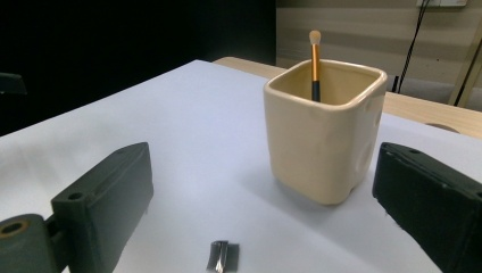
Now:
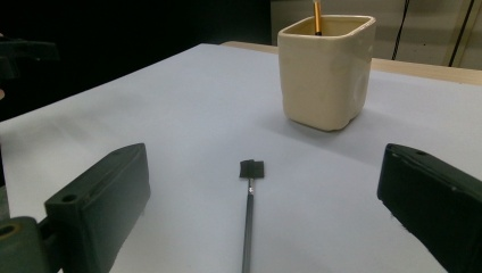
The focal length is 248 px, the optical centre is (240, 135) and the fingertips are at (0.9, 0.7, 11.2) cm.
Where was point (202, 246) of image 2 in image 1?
out of view
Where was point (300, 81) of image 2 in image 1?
[290, 146]
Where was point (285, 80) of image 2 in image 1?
[273, 140]
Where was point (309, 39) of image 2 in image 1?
[300, 103]
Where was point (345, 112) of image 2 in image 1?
[344, 187]
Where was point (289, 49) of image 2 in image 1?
[276, 108]
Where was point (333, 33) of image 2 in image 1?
[334, 88]
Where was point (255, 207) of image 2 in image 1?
out of view
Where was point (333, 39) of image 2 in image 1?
[330, 109]
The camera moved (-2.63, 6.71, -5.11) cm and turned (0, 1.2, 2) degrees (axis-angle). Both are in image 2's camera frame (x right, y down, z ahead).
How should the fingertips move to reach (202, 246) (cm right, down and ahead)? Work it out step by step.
Same point in image 1: out of view, so can't triangulate
Depth ≈ 19.9 cm
Right of the camera = (x - centre x) * depth / focal length = (202 - 240) * 19.9 / 248 = -3.0 cm
Down from the camera = (y - centre y) * depth / focal length = (246 - 135) * 19.9 / 248 = 8.9 cm
Offset = (right, down, depth) - fingertips = (-3.0, 8.9, 19.9) - (0.9, 0.7, 11.2) = (-3.9, 8.2, 8.7) cm
If I closed now, would that point be between the fingertips? no
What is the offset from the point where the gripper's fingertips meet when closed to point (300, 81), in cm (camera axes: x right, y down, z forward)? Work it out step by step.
Same point in image 1: (290, 146)
Lens distortion: small
Corrected for the turn = (290, 146) rotated by (0, -1.2, -2) degrees = (285, 144)
Shift in y = 144 - 81 = 63 px
Pixels from centre = 144 - 135 = 9 px
Depth = (focal length * move down - pixels from centre * move ahead) / shift = (248 * 6.71 - 9 * (-5.11)) / 63 = (1664.08 - (-45.99)) / 63 = 1710.07 / 63 = 27.1 cm
Right of the camera = (x - centre x) * depth / focal length = (300 - 240) * 27.1 / 248 = 6.6 cm
Down from the camera = (y - centre y) * depth / focal length = (81 - 135) * 27.1 / 248 = -5.9 cm
Offset = (right, down, depth) - fingertips = (6.6, -5.9, 27.1) - (0.9, 0.7, 11.2) = (5.7, -6.6, 15.9) cm
If I closed now, would that point be between the fingertips? no
